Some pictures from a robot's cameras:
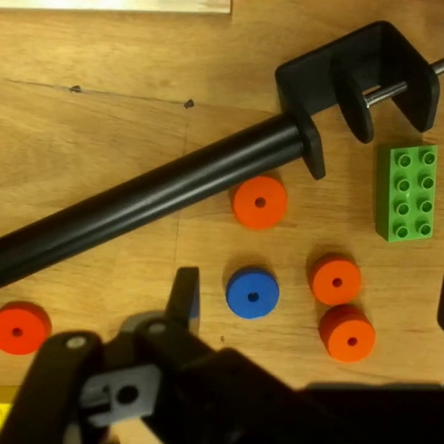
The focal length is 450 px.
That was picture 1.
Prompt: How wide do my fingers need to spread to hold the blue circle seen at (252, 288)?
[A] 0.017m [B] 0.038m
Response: B

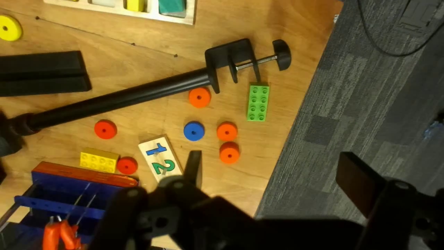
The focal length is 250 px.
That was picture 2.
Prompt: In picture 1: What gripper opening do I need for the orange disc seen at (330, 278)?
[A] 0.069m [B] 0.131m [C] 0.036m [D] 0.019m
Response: C

